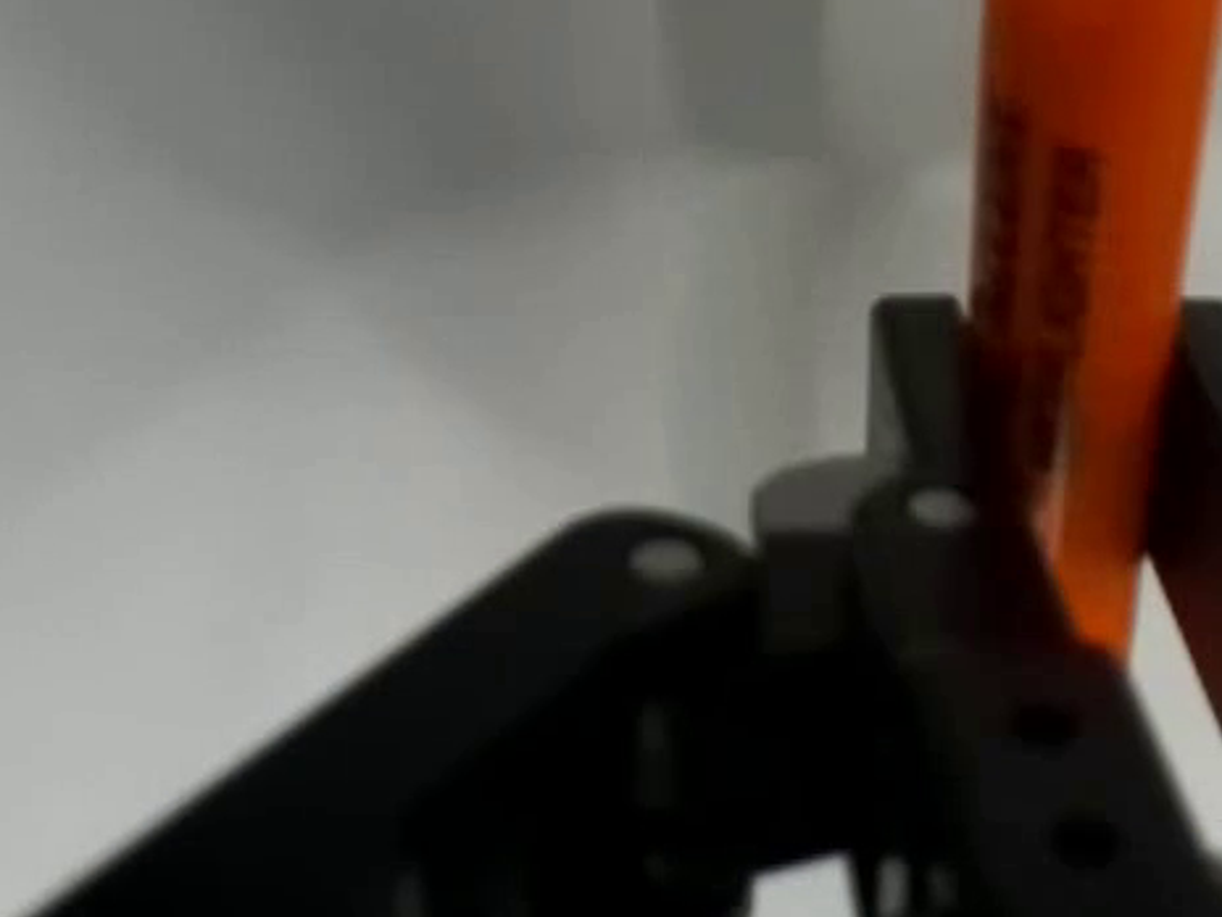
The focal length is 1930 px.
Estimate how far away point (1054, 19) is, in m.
0.14
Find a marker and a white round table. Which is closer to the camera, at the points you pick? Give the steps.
Marker: pixel (1107, 83), depth ≈ 14.5 cm
White round table: pixel (51, 636), depth ≈ 24.5 cm
Depths: 14.5 < 24.5
Closer to the camera: marker
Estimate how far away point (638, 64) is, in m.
0.22
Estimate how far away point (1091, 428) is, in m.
0.16
